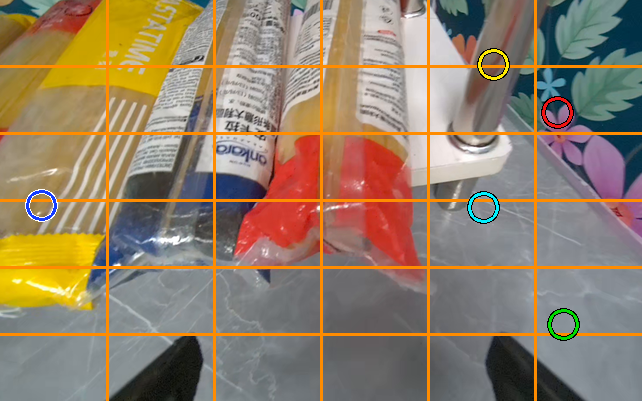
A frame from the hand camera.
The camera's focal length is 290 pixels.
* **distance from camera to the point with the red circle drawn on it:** 0.284 m
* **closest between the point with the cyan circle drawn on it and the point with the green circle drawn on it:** the point with the green circle drawn on it
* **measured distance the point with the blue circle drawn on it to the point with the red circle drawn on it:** 0.408 m
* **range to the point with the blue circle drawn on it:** 0.142 m
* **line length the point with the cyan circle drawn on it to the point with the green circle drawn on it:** 0.084 m
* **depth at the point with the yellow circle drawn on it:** 0.131 m
